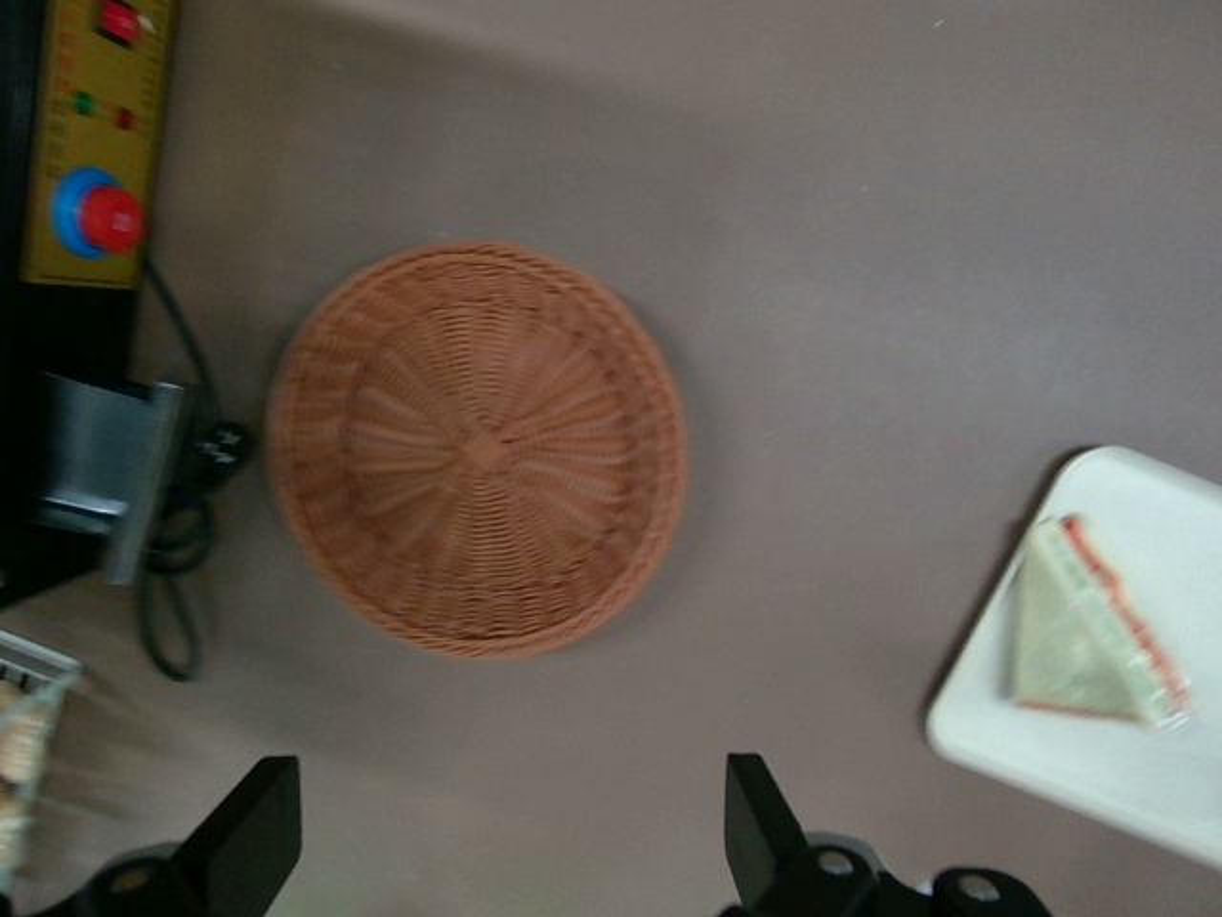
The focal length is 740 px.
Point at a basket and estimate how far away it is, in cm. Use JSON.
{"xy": [478, 434], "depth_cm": 55.2}
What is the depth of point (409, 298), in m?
0.523
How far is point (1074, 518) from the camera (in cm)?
54.2
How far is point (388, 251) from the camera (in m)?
0.546
